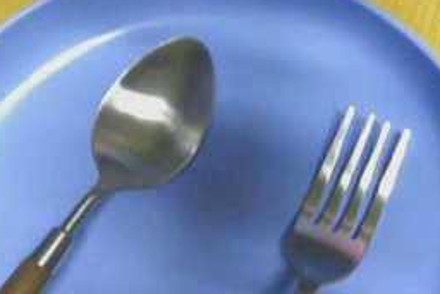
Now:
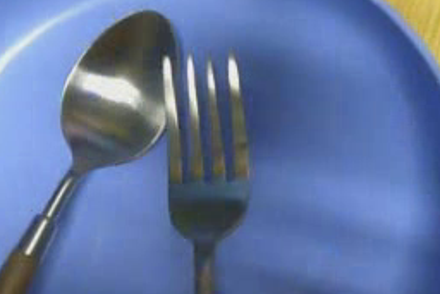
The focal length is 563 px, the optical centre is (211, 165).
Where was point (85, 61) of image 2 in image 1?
[122, 83]
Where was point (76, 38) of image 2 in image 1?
[114, 61]
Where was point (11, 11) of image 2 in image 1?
[47, 29]
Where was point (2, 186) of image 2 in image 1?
[21, 205]
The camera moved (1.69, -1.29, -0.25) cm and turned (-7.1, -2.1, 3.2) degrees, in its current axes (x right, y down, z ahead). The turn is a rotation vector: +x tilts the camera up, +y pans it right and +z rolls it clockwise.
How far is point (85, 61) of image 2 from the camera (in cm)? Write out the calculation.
In image 1: (122, 83)
Lens distortion: too large to triangulate
Depth by eye ≈ 18.7 cm
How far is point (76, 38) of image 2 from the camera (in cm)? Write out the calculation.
In image 1: (114, 61)
Lens distortion: too large to triangulate
Depth by eye ≈ 20.1 cm
